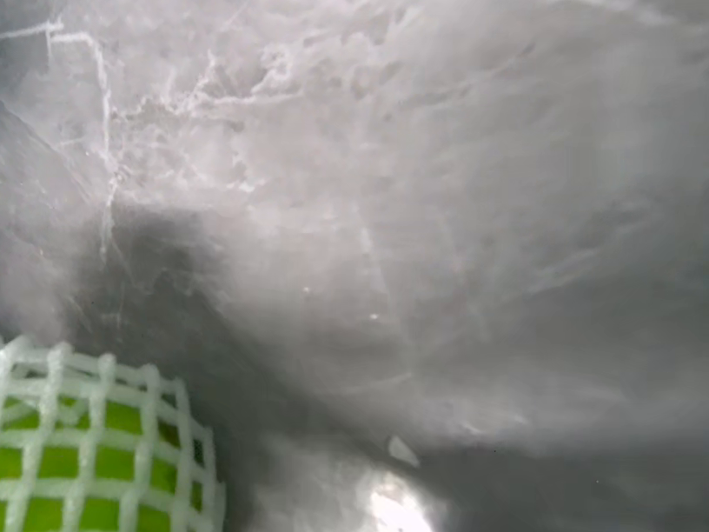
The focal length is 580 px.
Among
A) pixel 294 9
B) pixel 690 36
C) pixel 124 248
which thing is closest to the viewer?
pixel 690 36

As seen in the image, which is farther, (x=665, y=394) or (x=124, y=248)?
(x=124, y=248)

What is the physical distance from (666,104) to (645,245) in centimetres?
1.9

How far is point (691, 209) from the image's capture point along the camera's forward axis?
96 mm

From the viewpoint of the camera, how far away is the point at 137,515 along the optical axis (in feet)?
0.342

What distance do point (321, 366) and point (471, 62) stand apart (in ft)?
0.196

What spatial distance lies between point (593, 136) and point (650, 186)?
1.0cm

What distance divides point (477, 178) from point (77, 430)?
8.5 centimetres

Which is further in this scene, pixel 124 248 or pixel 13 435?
pixel 124 248

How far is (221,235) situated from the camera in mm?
134

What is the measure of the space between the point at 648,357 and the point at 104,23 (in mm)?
142

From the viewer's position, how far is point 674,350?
97 millimetres

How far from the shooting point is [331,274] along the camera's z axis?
0.122m

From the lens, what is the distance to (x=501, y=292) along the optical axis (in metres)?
0.107

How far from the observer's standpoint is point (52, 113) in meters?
0.164

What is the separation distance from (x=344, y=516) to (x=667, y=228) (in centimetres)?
7.4

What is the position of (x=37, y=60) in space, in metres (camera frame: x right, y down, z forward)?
(-0.099, -0.062, 0.167)

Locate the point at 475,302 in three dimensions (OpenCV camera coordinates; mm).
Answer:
(19, 6, 109)

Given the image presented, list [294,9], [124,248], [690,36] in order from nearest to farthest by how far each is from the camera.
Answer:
1. [690,36]
2. [294,9]
3. [124,248]

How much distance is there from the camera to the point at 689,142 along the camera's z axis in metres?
0.095

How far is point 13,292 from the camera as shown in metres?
0.180

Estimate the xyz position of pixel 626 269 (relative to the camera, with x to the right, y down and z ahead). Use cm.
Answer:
(3.8, 0.0, 9.9)
